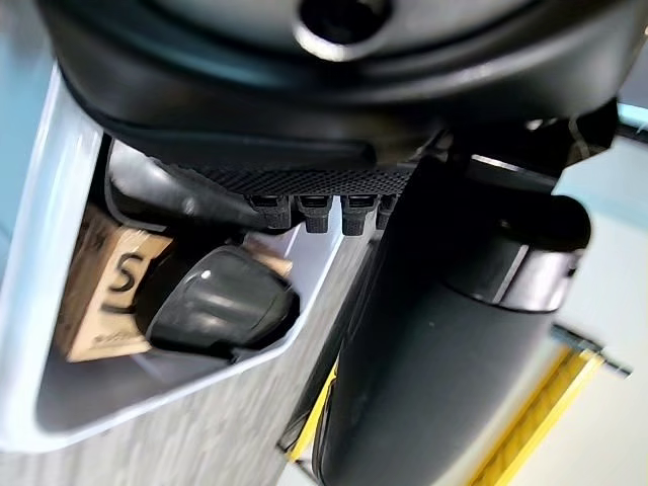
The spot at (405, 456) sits 67 mm from the camera.
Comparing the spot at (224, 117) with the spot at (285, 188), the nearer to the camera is the spot at (224, 117).
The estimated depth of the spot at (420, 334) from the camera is 55 mm.
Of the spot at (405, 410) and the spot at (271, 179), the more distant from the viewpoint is the spot at (271, 179).
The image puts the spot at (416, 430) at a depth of 64 mm.
